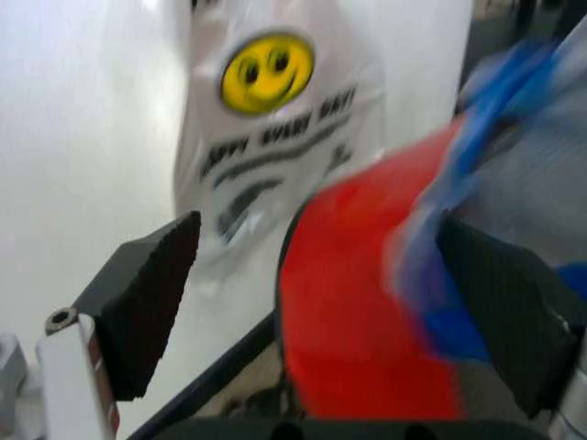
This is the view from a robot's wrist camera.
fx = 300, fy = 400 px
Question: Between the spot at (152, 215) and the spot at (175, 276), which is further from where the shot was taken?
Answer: the spot at (152, 215)

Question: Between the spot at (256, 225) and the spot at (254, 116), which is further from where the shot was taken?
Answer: the spot at (256, 225)

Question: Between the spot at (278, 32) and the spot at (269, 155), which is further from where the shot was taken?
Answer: the spot at (269, 155)

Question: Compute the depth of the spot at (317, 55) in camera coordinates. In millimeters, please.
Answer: 343 millimetres

